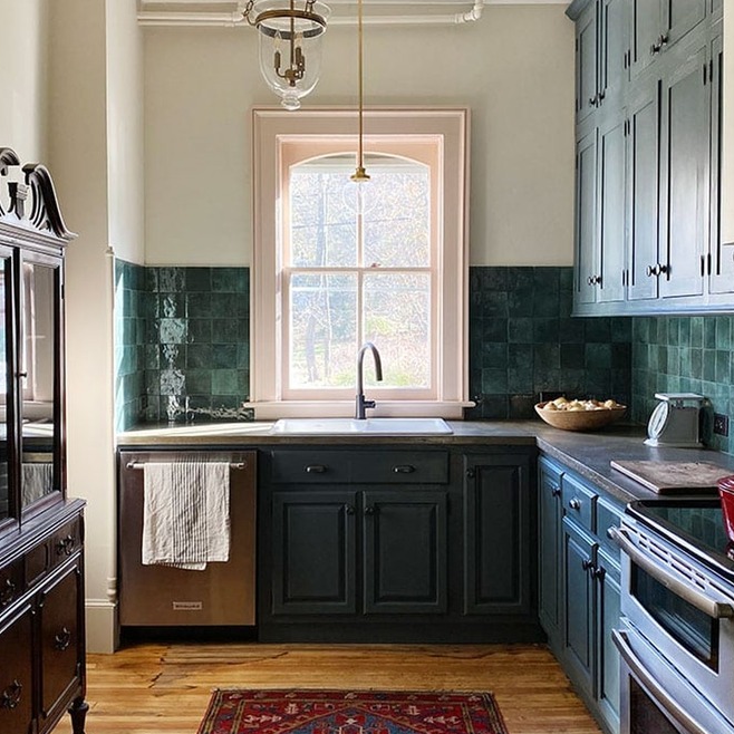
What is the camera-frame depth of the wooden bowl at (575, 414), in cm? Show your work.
Edges: (534, 409), (624, 415)
Actual size parallel to the image plane ≈ 38.7 cm
Size in pixels = √((624 - 534)² + (415 - 409)²) = 90 px
Focal length ≈ 870 px
Depth = focal length × actual size / size in pixels = 870 × 38.7 / 90 = 374.1 cm
